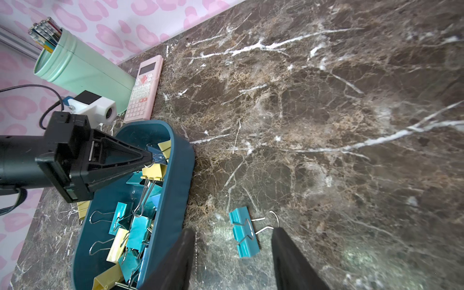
> If I nudge the calculator horizontally to decrease its separation from the gripper, does it move right or left?
right
> If the gripper always grabs whichever remaining object is closest to the camera, would it grab the calculator later than the teal clip at 141,222?
yes
> If the gripper shifted slightly left, as seen from its camera, would its distance to the calculator become larger or smaller?
smaller
> If an object sitting exactly at the photo's centre swapped places with the teal clip at 141,222, which way would that object move, right or left?
left
> To turn away from the dark teal storage box at 142,133, should the wrist camera pan right or left?
right
> Is the statement 'the yellow clip at 153,172 is to the left of the gripper, as the camera sees it' false or true?
true
